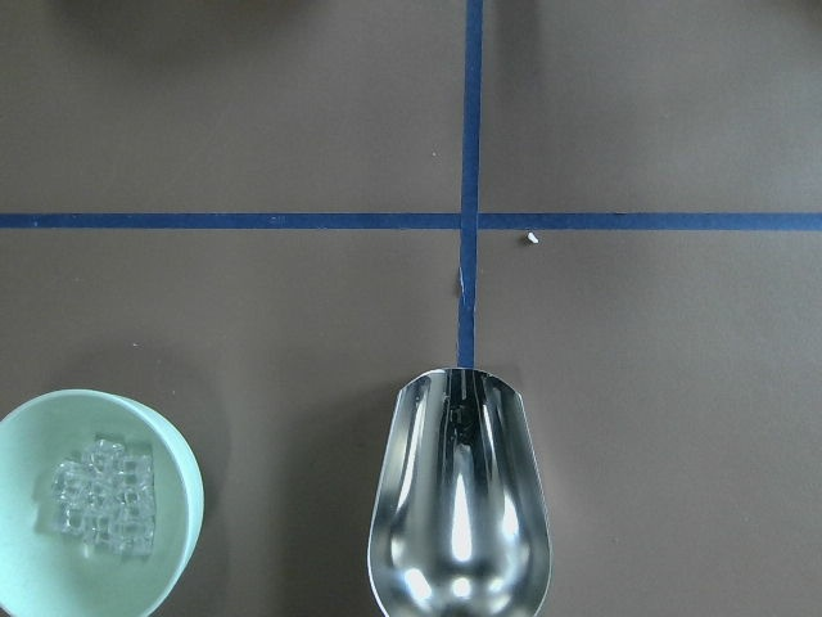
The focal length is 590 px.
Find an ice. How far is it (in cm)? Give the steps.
Position in the image: (104, 491)
Edge pixels: (104, 438), (104, 549)
Apparent size = 549 - 438 = 111 px
Real size ≈ 7.0 cm
Depth = focal length × real size / apparent size = 590 × 7.0 / 111 = 37.2 cm
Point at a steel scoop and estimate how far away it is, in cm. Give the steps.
Position in the image: (457, 543)
Edge pixels: (376, 492), (541, 492)
Apparent size = 541 - 376 = 165 px
Real size ≈ 9.1 cm
Depth = focal length × real size / apparent size = 590 × 9.1 / 165 = 32.5 cm
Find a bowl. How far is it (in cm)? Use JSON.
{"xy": [53, 575], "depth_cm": 36.4}
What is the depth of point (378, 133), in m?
0.37
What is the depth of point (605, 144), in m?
0.35
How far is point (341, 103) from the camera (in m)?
0.37
